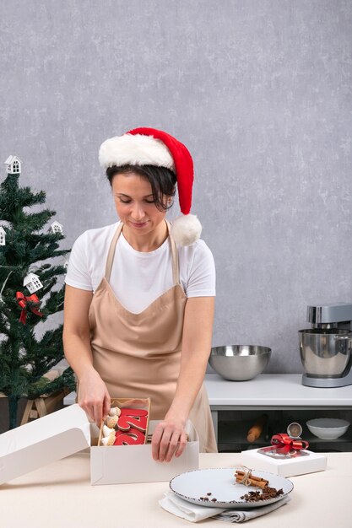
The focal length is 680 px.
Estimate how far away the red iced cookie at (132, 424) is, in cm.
161.2
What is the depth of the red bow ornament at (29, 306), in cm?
254.5
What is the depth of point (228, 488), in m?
1.45
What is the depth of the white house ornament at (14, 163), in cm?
264.1
